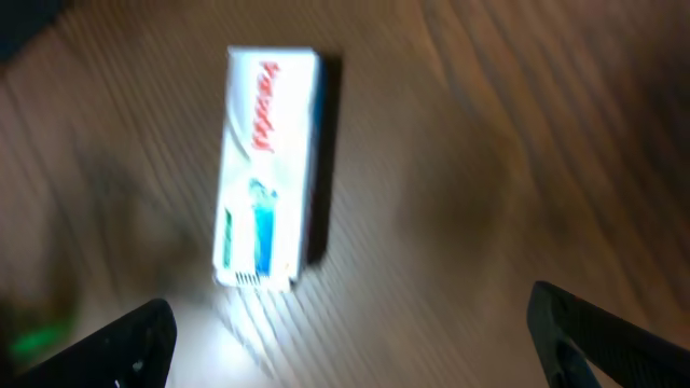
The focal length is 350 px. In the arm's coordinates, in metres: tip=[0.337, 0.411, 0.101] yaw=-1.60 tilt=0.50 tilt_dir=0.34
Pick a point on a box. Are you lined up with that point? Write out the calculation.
Box: pixel (274, 93)
Where the gripper would land: (378, 259)
Error right in the picture ~ -0.053 m
Error up in the picture ~ 0.090 m
Picture right, in the arm's axes = (cos(yaw), sin(yaw)) = (cos(-1.60), sin(-1.60)) = (-0.029, -1.000)
Picture up, in the arm's axes = (-sin(yaw), cos(yaw)) = (1.000, -0.029)
Move = error right * picture right + error up * picture up = -0.053 * (-0.029, -1.000) + 0.090 * (1.000, -0.029) = (0.092, 0.050) m
Target = tip + move = (0.337, 0.411) + (0.092, 0.050) = (0.429, 0.461) m
Distance to move = sqrt(0.092**2 + 0.050**2) = 0.105 m
Lined up (within 0.02 m)? 0.105 >= 0.02, so no
